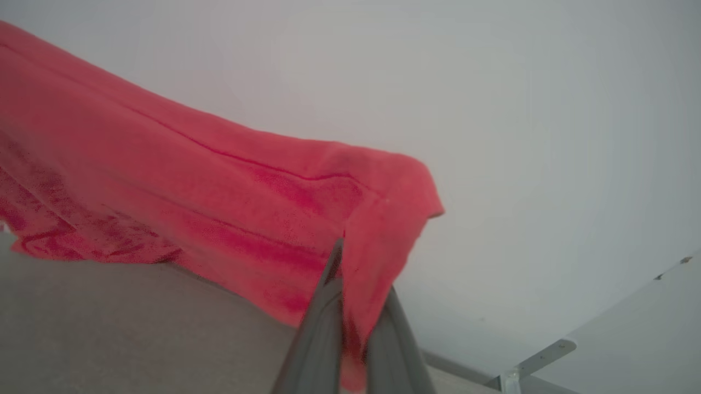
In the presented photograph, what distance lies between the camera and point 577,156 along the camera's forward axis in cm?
28.6

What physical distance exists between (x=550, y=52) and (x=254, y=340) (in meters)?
0.413

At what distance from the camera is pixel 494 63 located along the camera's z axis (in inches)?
10.88

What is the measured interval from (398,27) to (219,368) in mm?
380

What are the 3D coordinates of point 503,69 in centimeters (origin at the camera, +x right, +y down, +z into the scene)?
(15.9, -13.0, 27.7)

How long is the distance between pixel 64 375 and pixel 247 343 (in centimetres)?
14.8

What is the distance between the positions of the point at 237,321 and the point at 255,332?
0.024m

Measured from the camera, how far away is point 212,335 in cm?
26.3

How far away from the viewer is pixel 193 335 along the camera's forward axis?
0.259 meters

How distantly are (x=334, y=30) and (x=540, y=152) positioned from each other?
0.265m

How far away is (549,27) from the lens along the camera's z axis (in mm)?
256

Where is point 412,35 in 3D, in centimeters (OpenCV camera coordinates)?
(6.7, -16.9, 28.5)

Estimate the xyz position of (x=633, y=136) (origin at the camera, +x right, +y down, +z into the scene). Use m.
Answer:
(0.295, -0.060, 0.268)

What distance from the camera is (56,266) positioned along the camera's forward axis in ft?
0.939

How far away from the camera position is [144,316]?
10.41 inches

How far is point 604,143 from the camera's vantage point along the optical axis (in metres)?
0.275

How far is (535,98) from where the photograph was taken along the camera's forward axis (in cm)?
27.7
